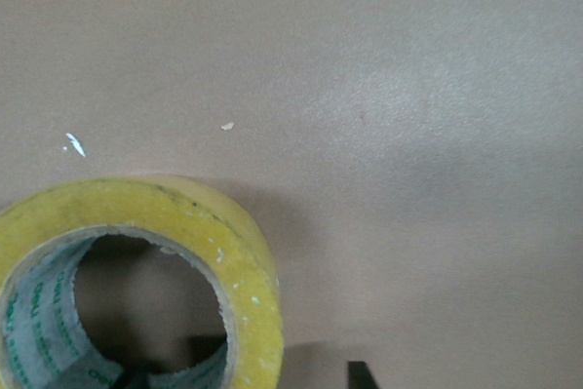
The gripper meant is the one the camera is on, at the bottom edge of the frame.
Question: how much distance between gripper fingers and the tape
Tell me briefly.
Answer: Close to 8.2 centimetres.

